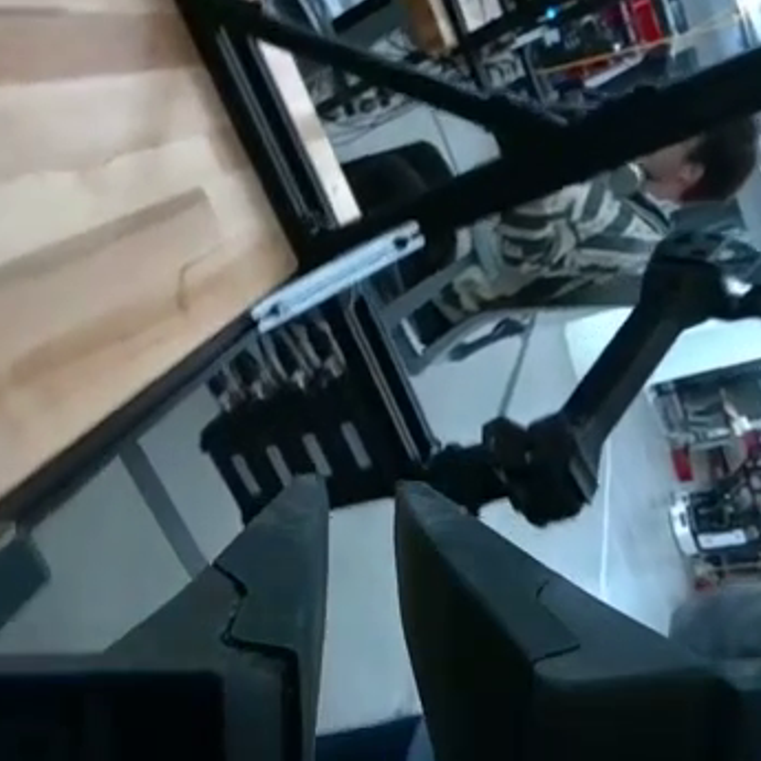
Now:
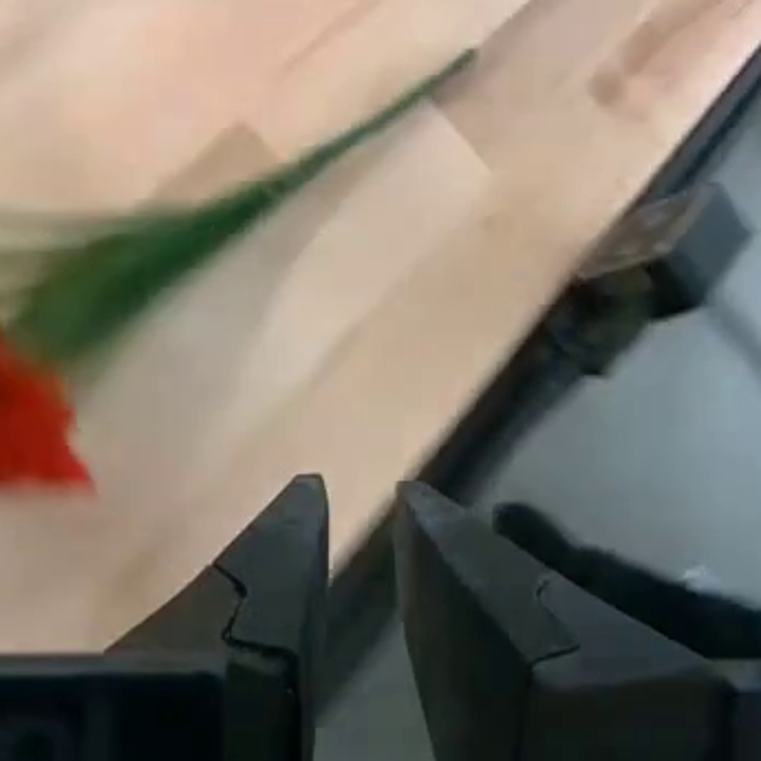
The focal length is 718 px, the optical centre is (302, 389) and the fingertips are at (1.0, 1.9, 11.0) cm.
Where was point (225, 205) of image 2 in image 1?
out of view
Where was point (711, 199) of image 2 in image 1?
[9, 544]
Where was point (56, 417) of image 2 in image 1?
out of view
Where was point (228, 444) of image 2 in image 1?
out of view
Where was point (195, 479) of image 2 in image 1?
out of view
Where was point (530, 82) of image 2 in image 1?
out of view
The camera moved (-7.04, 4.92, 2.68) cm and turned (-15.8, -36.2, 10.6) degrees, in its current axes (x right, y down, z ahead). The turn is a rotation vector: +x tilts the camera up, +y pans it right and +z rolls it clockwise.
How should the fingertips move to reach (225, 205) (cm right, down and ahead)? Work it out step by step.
Match in image 1: out of view, so can't triangulate
Depth ≈ 25.3 cm
Right of the camera = (x − centre x) × depth / focal length = (225 − 302) × 25.3 / 718 = -2.7 cm
Down from the camera = (y − centre y) × depth / focal length = (205 − 389) × 25.3 / 718 = -6.5 cm
From the fingertips = (right, down, depth) − fingertips = (-2.7, -6.5, 25.3) − (1.0, 1.9, 11.0) = (-3.7, -8.4, 14.3) cm
Would the fingertips close on that exact spot? no
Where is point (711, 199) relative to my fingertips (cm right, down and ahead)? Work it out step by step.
Match in image 1: (9, 544)
Lens distortion: small
Corrected for the turn = (9, 544) rotated by (15.8, 36.2, -10.6) degrees = (496, 342)
Parallax in x = 496 − 711 = -215 px
Pixels from centre = 496 − 302 = 194 px
Depth = (focal length × move right − pixels from centre × move ahead) / parallax = (718 × (-7.04) − 194 × 2.68) / (-215) = (-5054.72 − 519.92) / (-215) = -5574.64 / (-215) = 25.9 cm
Right of the camera ≈ 14.9 cm
Down from the camera ≈ -6.9 cm
From the fingertips = (right, down, depth) − fingertips = (14.9, -6.9, 25.9) − (1.0, 1.9, 11.0) = (13.9, -8.8, 14.9) cm
Would the fingertips close on that exact spot? no
